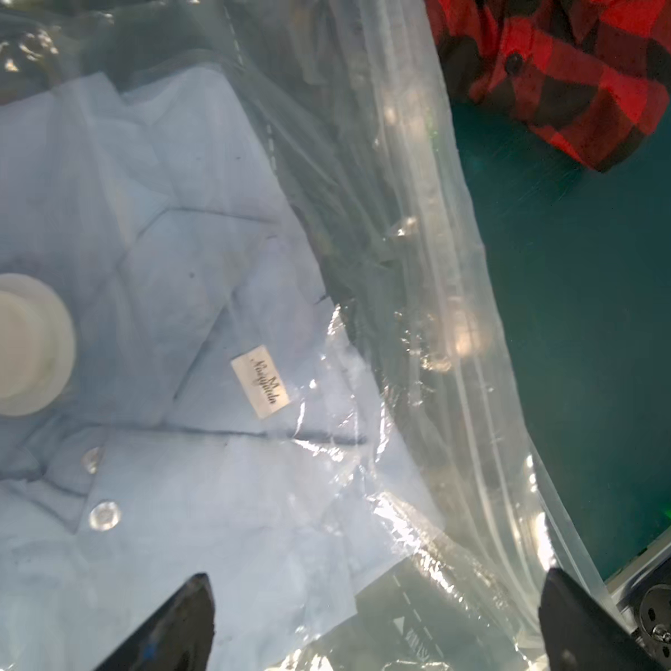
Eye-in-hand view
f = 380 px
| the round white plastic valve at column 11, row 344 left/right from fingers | left 14.7 cm |
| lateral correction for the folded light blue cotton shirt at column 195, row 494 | left |
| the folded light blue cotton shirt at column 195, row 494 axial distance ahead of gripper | 6.9 cm |
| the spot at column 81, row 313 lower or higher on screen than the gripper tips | higher |
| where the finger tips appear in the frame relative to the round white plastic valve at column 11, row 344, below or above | below |
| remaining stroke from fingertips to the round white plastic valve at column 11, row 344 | 7.1 cm |
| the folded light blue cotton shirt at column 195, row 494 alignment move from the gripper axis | left 9.0 cm, down 5.7 cm |
